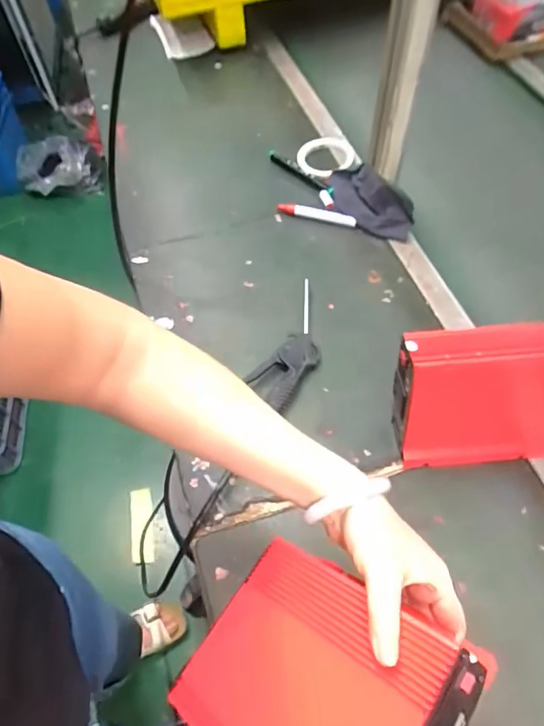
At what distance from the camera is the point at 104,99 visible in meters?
0.957

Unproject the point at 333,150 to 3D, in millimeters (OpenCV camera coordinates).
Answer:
(103, -356, 853)

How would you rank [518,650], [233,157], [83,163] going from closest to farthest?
[518,650]
[233,157]
[83,163]

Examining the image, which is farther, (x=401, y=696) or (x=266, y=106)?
(x=266, y=106)

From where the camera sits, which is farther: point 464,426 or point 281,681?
point 464,426

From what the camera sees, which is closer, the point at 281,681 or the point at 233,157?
the point at 281,681

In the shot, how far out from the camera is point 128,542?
51.27 inches

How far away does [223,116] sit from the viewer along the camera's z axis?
0.977m

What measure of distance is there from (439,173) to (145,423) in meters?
0.960

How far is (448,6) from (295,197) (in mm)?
585

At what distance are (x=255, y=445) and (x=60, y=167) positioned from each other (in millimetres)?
1657

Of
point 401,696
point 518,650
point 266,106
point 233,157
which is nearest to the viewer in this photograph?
point 401,696

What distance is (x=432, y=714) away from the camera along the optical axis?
290 millimetres

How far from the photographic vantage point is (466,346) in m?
0.515

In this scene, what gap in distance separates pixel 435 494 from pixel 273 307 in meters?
0.327

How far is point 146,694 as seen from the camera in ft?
3.723

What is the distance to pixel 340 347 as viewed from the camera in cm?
69.2

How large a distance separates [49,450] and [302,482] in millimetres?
1257

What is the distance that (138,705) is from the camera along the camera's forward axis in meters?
1.129

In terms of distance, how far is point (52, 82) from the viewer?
168.9cm

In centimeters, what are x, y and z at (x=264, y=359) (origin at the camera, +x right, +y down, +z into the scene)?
(-0.9, -0.5, 68.0)

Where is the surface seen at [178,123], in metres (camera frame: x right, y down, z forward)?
(-0.189, -0.487, 1.035)

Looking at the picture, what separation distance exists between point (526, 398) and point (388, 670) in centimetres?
32.7
